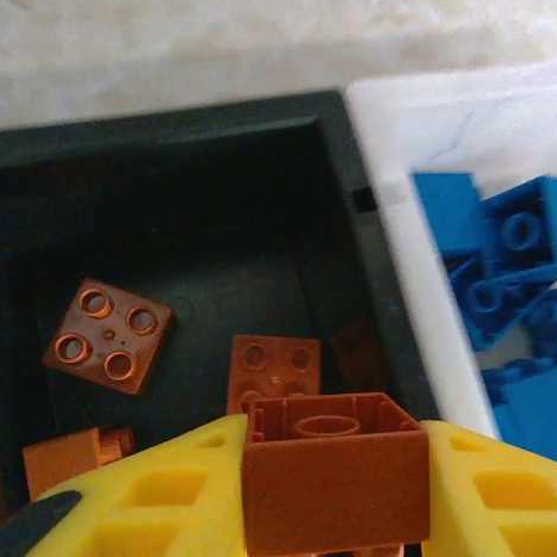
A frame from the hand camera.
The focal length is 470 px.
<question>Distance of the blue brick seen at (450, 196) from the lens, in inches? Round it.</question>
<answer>7</answer>
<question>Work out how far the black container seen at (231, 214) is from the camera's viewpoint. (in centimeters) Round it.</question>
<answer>17</answer>
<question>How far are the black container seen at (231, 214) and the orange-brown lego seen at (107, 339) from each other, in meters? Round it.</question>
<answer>0.06</answer>
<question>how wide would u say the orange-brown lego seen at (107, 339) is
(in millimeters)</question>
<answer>31</answer>
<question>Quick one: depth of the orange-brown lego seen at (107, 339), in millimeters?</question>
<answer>154</answer>
